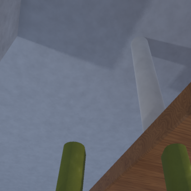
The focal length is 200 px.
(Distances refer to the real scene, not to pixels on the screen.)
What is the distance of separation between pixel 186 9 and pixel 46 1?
0.639 metres

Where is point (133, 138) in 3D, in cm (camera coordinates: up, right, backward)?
(-35.4, 31.7, -163.8)

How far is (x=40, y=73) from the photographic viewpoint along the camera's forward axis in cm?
121.4

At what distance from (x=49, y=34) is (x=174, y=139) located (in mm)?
957

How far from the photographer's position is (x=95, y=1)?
90.8 cm

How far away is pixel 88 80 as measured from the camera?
123.1 cm

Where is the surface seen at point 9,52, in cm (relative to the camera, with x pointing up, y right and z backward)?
(23.2, -46.7, -112.5)

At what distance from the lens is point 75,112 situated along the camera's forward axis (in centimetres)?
144.5

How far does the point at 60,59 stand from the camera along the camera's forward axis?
1134 mm

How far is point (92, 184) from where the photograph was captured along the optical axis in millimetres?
2334

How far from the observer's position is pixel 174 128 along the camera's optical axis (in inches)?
7.47

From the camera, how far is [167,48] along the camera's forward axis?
1047mm

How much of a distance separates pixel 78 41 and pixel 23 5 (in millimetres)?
292

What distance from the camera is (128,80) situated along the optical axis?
1213mm

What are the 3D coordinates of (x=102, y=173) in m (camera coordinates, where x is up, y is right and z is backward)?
(-0.838, 0.070, -2.125)
